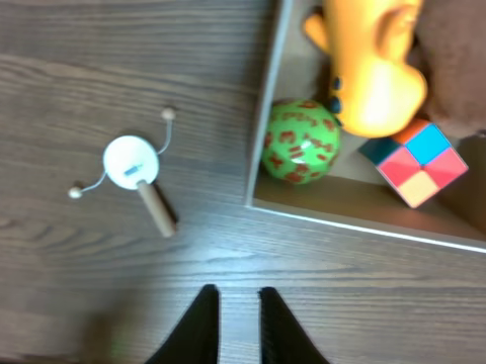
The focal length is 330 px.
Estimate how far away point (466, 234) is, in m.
0.233
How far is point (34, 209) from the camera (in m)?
0.330
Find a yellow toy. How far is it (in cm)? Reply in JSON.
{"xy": [360, 33], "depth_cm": 20.5}
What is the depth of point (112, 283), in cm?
35.8
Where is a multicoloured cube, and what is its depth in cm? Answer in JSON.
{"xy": [415, 158], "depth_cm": 24.6}
